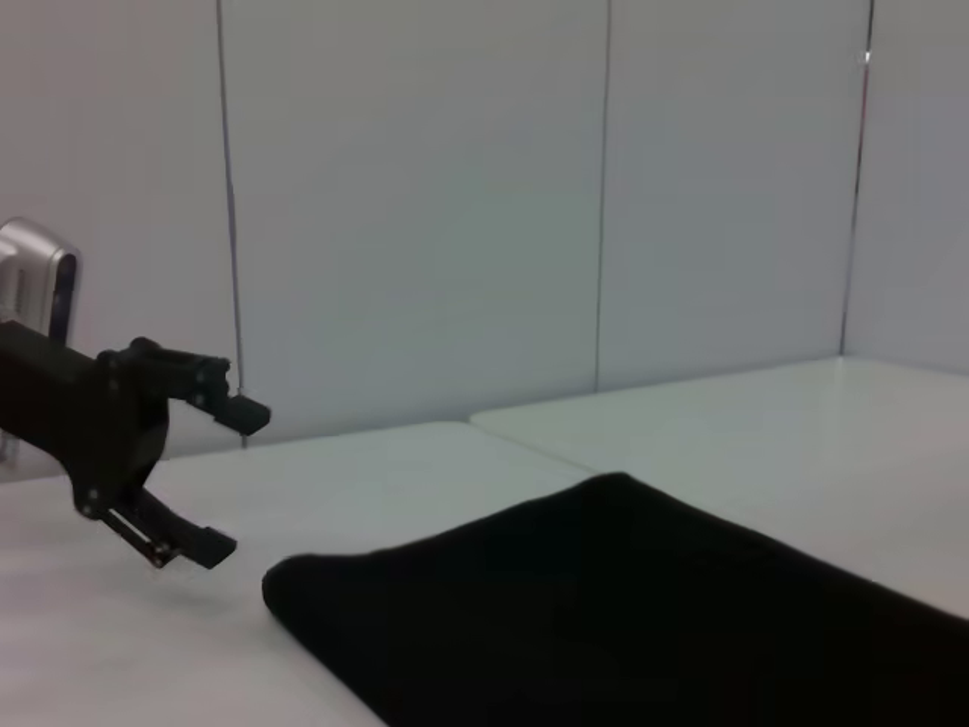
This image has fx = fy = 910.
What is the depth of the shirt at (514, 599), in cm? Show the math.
True size ≈ 34.7 cm
Opposite edges: (264, 599), (916, 599)
Size in pixels = 916 - 264 = 652 px
Distance = focal length * true size / size in pixels = 910 * 34.7 / 652 = 48.4 cm
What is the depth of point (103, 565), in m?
0.553
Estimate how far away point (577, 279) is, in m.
0.974
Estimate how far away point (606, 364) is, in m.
1.015
